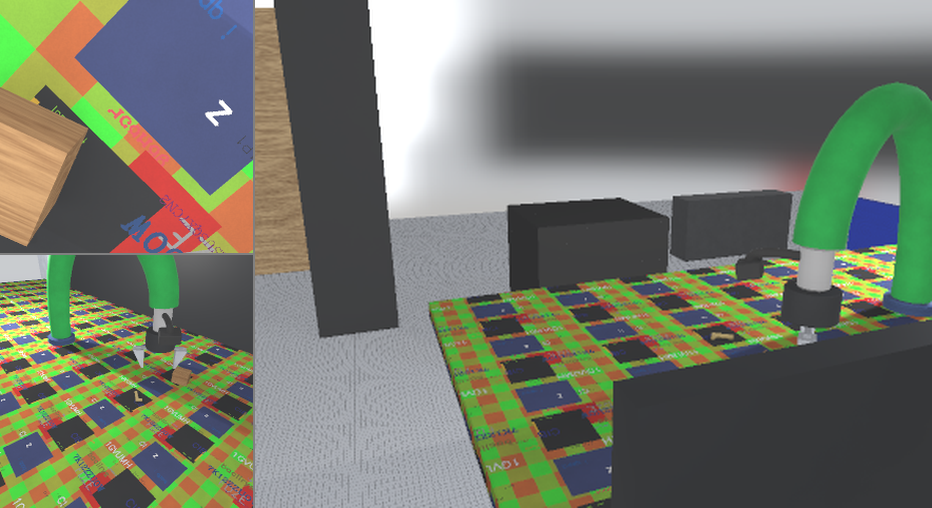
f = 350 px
What's the depth to the surface at (133, 238)? Report lengths in cm.

13.7 centimetres.

Report the depth value at the surface at (56, 22). Report lengths in cm.

12.1 centimetres.

what depth is the surface at (203, 164) at
Report lengths in cm.

12.8 centimetres.

How far does the surface at (203, 138) lie from the point of view of this shot? Report lengths in cm.

12.5 centimetres.

How far does the surface at (176, 140) lie from the point of view of this shot? Report lengths in cm.

12.7 centimetres.

Let me check the distance from the surface at (56, 22) to the surface at (133, 238). Report lengths in cm.

8.6 centimetres.

